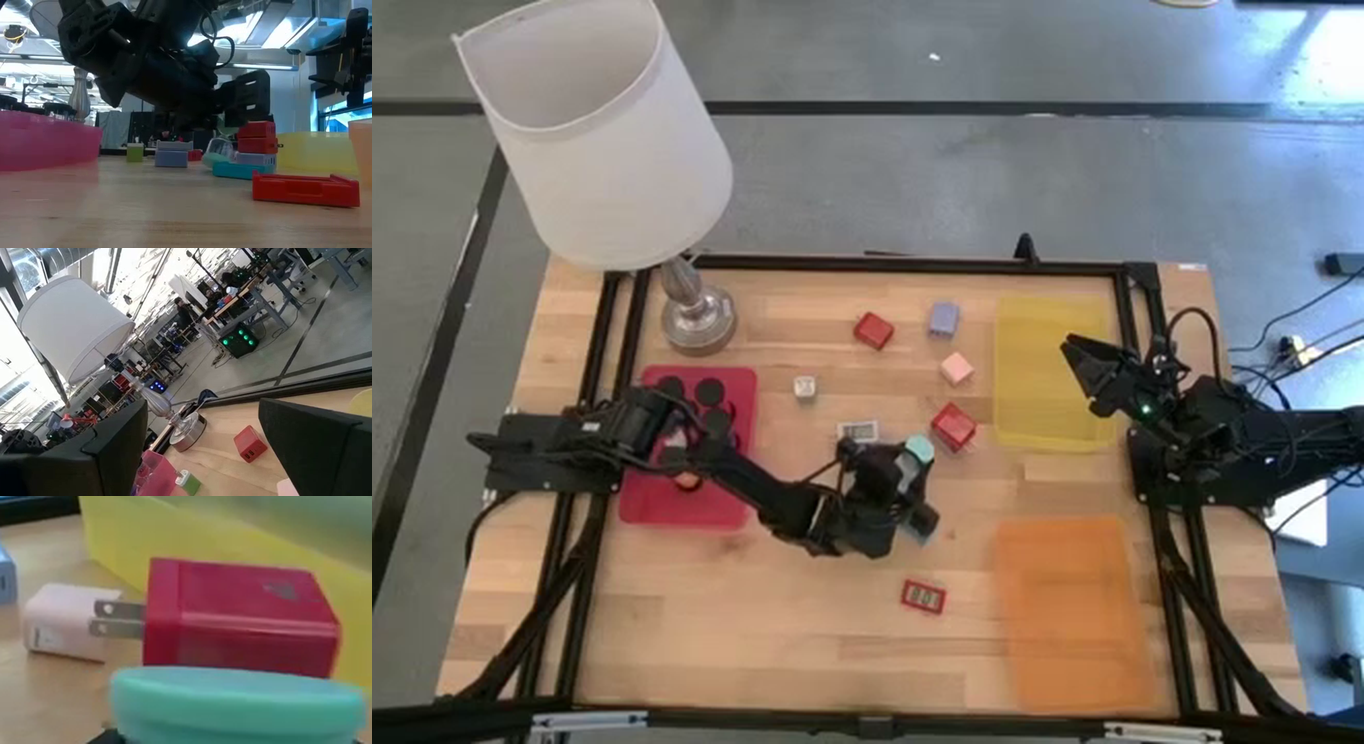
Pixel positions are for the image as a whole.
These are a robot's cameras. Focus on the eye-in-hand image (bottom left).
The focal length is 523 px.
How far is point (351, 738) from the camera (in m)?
0.084
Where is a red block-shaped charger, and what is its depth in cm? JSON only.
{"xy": [242, 617], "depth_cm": 14.8}
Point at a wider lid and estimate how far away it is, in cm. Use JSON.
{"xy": [237, 715], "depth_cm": 7.6}
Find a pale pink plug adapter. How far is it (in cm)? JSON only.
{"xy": [76, 622], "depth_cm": 25.8}
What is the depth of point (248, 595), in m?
0.161
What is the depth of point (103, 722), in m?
0.230
